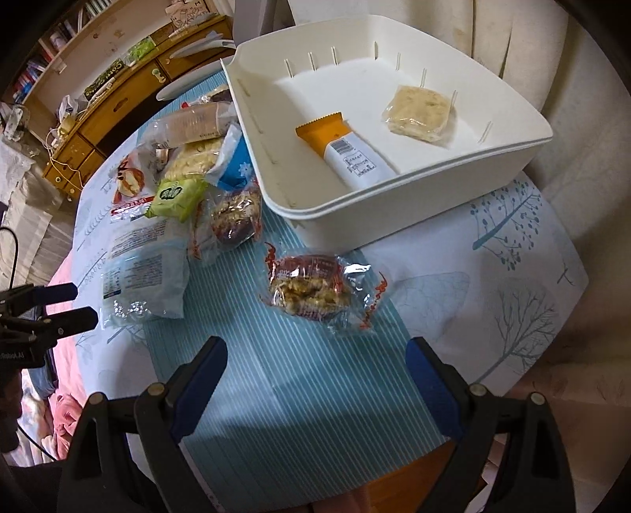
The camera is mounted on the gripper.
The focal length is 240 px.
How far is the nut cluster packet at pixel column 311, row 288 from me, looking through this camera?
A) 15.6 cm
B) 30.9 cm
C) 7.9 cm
A
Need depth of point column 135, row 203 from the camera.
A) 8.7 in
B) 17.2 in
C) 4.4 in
A
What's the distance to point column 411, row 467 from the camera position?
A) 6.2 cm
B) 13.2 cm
B
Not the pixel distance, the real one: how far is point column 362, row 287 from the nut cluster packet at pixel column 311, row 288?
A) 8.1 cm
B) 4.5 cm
B
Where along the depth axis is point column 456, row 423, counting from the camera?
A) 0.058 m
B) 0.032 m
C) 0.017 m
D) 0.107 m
A
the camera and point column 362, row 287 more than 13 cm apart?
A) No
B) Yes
B
